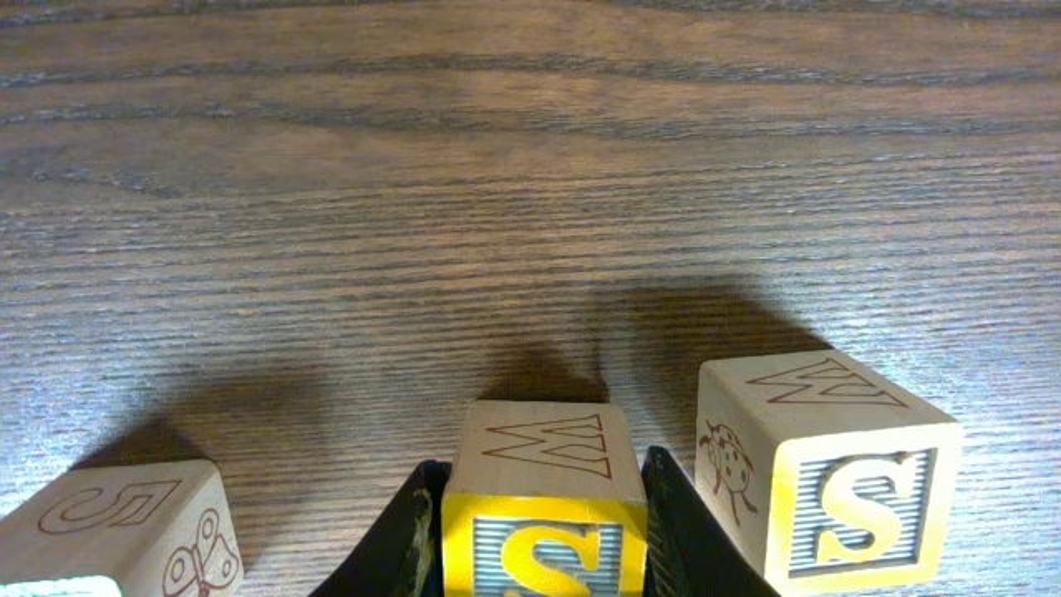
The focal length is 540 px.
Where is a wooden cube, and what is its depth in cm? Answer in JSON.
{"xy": [542, 499], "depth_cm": 7.7}
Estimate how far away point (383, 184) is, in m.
0.096
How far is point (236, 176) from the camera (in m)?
0.094
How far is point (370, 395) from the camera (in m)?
0.106
